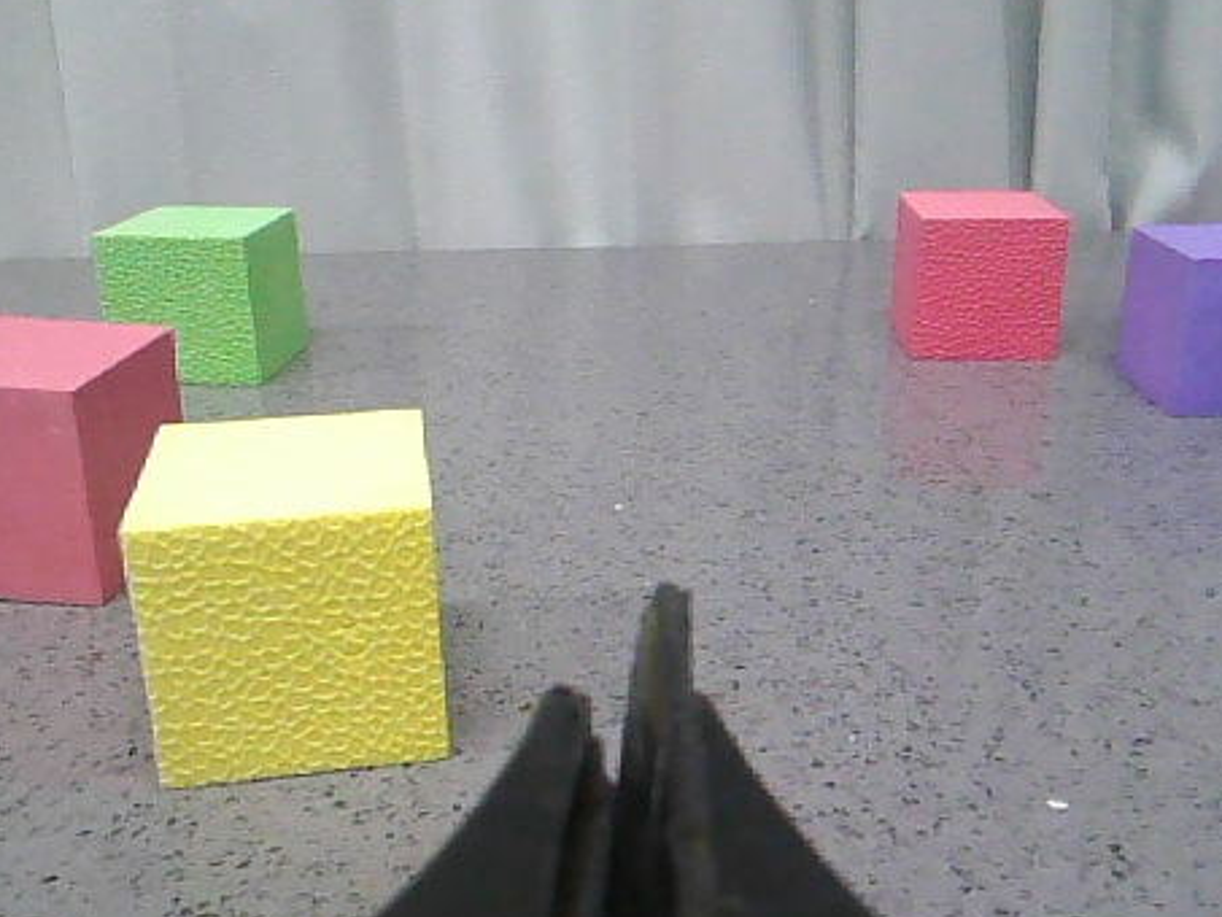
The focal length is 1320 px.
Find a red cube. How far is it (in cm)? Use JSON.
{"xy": [4, 430], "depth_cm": 33.8}
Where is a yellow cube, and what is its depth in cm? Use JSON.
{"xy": [279, 546], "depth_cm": 26.2}
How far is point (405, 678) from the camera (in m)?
0.28
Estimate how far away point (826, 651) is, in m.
0.33
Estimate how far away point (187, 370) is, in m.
0.53
